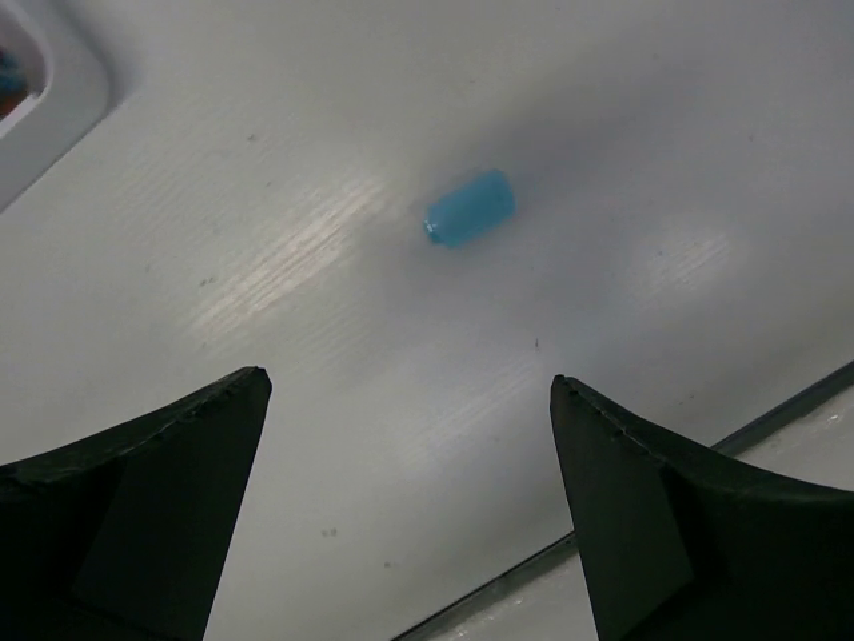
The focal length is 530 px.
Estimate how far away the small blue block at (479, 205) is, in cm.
25.1
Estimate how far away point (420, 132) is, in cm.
25.5
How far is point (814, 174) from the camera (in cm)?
26.0
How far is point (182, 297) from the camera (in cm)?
27.5
